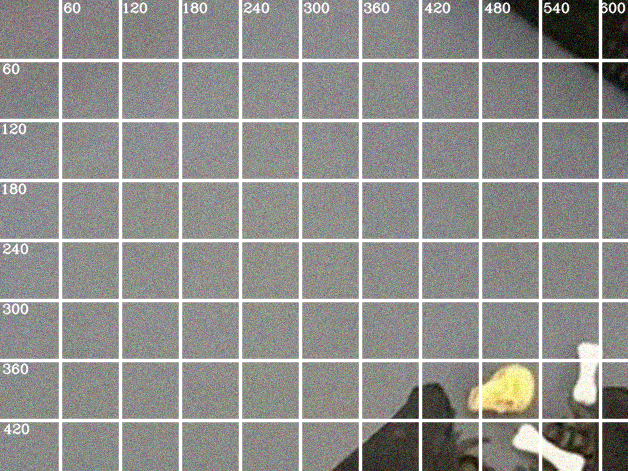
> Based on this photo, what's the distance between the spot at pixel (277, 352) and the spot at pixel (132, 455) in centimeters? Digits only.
5.4
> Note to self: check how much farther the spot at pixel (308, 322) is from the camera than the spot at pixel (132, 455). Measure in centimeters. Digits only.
3.7
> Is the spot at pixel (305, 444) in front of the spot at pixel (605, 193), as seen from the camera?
Yes.
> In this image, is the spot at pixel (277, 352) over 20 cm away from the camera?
Yes.
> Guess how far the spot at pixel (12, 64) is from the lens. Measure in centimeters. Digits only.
28.7
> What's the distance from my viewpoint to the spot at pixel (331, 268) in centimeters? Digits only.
26.8
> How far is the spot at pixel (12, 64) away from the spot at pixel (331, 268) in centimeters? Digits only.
13.2
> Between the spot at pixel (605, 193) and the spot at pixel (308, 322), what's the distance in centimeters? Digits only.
15.6
